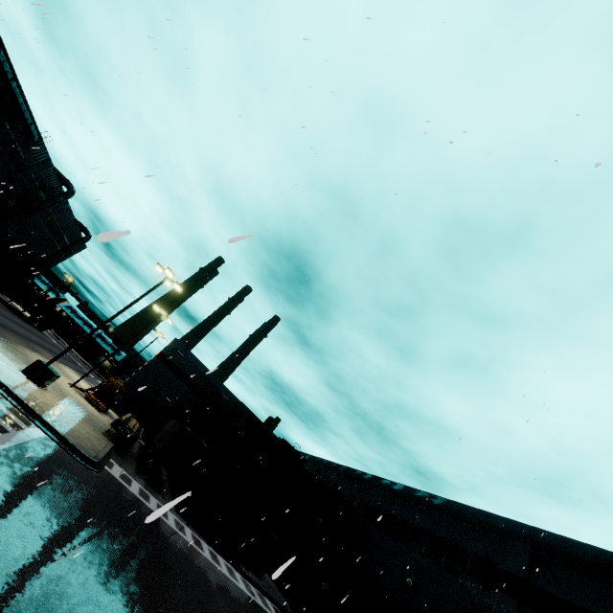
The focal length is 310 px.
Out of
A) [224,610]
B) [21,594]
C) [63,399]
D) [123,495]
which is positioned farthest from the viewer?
[63,399]

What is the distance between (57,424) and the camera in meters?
14.6

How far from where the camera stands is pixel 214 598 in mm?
12633

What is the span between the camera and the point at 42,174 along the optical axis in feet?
128

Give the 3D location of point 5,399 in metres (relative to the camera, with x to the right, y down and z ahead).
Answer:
(-12.64, 3.92, 12.86)

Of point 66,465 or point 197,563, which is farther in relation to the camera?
point 197,563

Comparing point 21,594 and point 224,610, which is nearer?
point 21,594

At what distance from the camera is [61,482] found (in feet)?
34.6

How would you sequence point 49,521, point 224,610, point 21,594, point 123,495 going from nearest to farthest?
point 21,594
point 49,521
point 224,610
point 123,495

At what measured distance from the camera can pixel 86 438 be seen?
16641 millimetres

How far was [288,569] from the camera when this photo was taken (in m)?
26.4

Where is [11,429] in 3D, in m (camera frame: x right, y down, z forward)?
(-10.51, 4.39, 10.94)

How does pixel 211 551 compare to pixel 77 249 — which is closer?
pixel 211 551

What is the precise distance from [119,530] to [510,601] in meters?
17.4

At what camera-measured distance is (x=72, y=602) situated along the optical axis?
6266 mm

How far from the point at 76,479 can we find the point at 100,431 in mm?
10853

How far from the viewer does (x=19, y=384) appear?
597 inches

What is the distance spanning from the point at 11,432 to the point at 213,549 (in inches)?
586

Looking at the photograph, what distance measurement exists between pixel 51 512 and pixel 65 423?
357 inches

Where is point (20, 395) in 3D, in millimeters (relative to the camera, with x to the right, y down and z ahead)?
(-12950, 4013, 13883)

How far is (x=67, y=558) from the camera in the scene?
7.33 metres

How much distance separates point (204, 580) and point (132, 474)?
29.5ft

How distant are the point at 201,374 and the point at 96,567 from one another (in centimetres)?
3505
